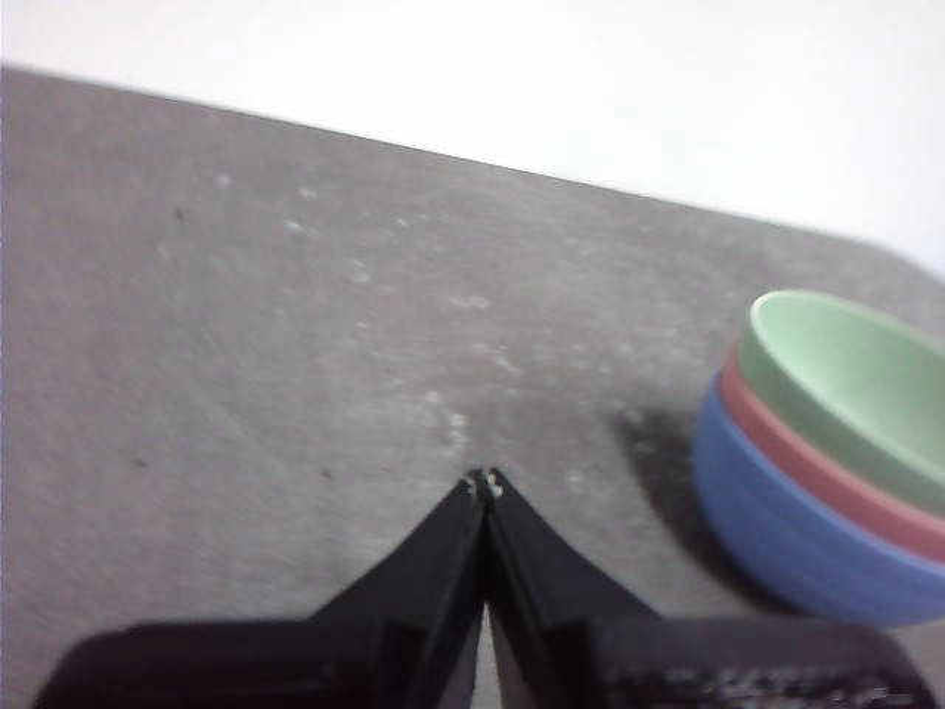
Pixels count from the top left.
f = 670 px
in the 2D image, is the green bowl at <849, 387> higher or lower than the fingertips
higher

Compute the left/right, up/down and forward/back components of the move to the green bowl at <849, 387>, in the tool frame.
right 19.8 cm, down 7.3 cm, forward 22.1 cm

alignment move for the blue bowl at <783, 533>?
right 12.0 cm, down 9.1 cm

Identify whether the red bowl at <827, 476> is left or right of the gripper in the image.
right

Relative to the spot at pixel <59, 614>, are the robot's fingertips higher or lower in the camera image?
higher

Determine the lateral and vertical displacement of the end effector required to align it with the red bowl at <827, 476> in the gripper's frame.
right 12.8 cm, down 5.9 cm

